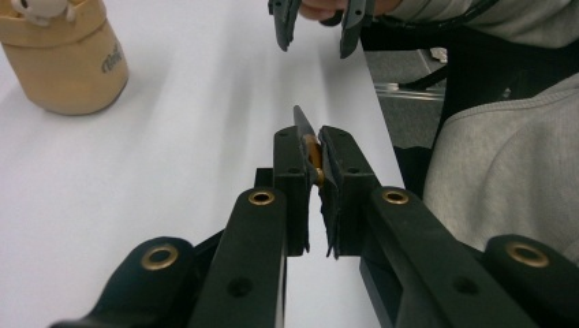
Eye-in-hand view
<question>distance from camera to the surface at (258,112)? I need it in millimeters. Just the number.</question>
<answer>266</answer>
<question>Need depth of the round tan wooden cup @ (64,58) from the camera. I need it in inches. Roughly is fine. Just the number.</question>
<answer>8</answer>
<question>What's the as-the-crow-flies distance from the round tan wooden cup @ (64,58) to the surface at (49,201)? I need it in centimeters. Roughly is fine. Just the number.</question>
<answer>10</answer>
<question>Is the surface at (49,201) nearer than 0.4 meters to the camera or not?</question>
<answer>Yep</answer>
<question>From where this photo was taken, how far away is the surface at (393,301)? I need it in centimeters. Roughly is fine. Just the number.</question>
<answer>7</answer>
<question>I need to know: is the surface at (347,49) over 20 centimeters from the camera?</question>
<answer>Nope</answer>
